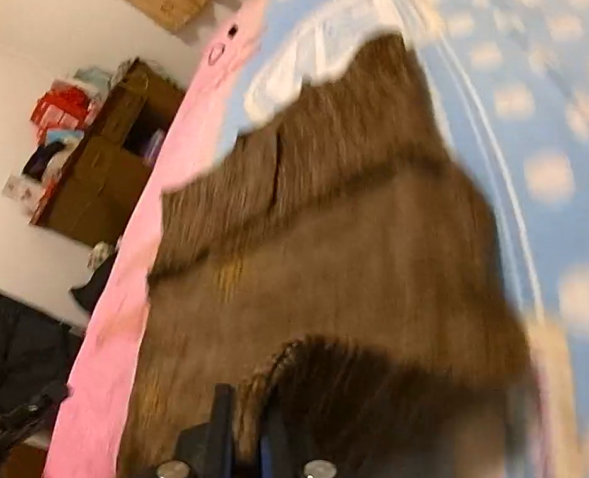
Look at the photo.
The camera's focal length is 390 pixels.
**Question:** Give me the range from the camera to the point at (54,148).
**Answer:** 180.2 cm, roughly.

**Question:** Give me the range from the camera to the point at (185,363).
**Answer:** 33.0 cm, roughly.

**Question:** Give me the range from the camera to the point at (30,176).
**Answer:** 177.7 cm, roughly.

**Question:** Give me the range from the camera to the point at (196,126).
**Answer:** 73.5 cm, roughly.

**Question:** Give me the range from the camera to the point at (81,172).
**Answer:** 165.8 cm, roughly.

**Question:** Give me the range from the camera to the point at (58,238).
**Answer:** 195.3 cm, roughly.

